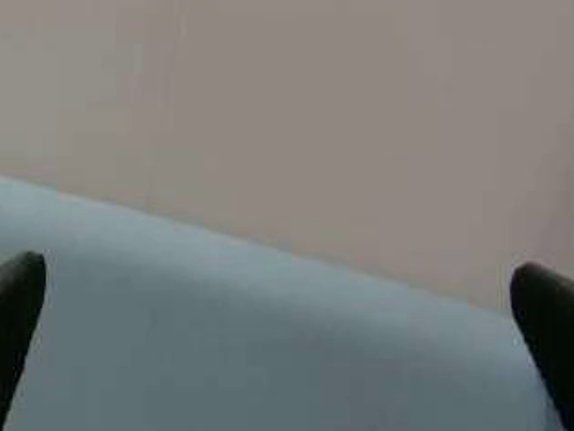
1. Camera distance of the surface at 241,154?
728 mm
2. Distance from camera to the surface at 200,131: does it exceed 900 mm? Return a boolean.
False
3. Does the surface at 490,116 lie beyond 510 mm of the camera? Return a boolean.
True
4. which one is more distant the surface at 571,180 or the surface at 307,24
The surface at 571,180
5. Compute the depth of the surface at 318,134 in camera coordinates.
756 mm
